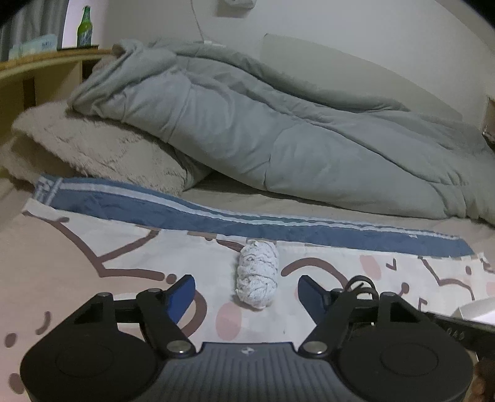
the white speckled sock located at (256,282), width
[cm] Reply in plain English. For the white speckled sock located at (256,282), the width is 4.6 cm.
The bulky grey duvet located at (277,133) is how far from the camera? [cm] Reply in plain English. In camera coordinates, the bulky grey duvet located at (277,133) has a depth of 43.9 cm.
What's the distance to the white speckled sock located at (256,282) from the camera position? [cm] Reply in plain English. The camera is separated from the white speckled sock located at (256,282) by 24.3 cm.
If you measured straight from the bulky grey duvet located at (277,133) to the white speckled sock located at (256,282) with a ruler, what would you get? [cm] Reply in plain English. Measured point to point, the bulky grey duvet located at (277,133) and the white speckled sock located at (256,282) are 32.0 cm apart.
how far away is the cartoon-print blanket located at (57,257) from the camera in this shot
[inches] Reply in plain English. The z-distance from the camera to the cartoon-print blanket located at (57,257) is 9.0 in.
